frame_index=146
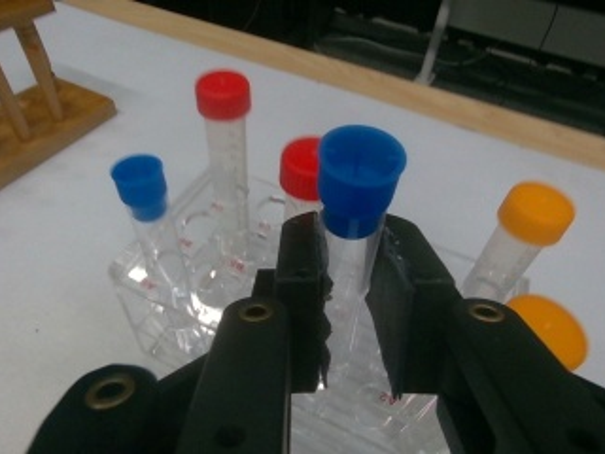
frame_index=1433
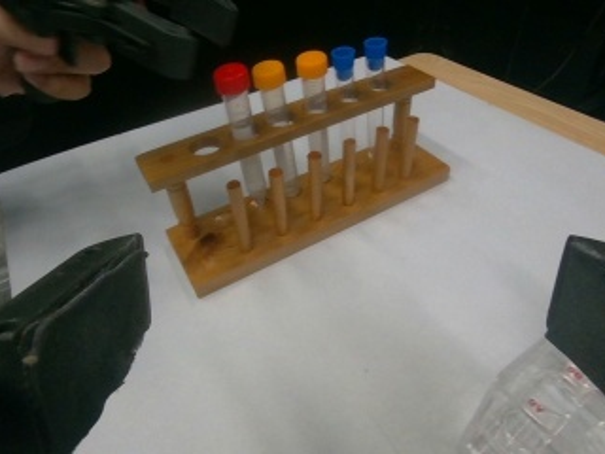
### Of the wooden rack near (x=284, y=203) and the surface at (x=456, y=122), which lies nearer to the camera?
wooden rack near (x=284, y=203)

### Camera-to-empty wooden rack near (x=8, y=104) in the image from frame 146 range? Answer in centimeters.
27.2

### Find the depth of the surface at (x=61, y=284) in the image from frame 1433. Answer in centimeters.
6.5

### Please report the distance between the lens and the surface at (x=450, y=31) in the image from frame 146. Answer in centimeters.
188.7

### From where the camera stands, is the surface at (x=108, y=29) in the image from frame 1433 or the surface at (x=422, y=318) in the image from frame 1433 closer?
surface at (x=108, y=29) in the image from frame 1433

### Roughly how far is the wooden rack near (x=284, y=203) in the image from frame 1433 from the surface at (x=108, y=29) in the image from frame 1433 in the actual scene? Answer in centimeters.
14.6

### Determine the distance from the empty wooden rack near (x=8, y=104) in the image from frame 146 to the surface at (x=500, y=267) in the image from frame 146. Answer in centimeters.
30.9

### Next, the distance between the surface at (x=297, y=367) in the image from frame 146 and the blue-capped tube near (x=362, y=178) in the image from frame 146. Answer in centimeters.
4.0

